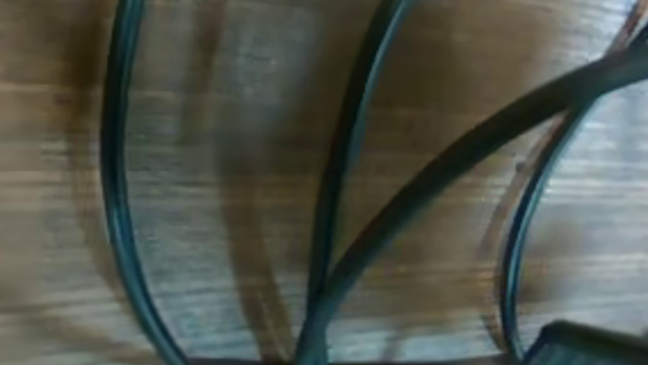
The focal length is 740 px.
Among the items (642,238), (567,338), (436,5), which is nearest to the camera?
(436,5)

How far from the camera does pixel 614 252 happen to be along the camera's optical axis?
205 mm

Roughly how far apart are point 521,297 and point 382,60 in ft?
0.27

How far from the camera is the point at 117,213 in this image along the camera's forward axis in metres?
0.11

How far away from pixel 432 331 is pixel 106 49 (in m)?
0.10

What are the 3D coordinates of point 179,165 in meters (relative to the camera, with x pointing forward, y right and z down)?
(0.118, -0.024, -0.003)

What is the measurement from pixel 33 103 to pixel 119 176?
0.057ft

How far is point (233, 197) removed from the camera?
12.7cm

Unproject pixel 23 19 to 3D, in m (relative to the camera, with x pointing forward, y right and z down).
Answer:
(0.095, -0.040, -0.022)

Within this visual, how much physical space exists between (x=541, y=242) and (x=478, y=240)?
2.3 cm

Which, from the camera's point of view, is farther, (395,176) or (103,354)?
(395,176)

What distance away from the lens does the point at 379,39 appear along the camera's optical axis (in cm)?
13.3

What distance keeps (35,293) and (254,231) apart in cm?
4.0

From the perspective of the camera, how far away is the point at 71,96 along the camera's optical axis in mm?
103

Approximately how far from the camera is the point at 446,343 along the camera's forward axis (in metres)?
0.18

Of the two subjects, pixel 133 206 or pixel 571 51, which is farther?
pixel 571 51

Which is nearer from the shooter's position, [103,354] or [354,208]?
[103,354]

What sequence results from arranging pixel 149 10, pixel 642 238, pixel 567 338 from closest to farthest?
pixel 149 10 < pixel 567 338 < pixel 642 238

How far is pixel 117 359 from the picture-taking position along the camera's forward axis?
126 mm

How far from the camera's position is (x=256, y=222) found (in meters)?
0.13

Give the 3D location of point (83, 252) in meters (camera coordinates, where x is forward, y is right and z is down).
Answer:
(0.114, -0.038, 0.011)

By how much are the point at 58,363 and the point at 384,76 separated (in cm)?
7.6

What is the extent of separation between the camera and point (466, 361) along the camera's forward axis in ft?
0.62
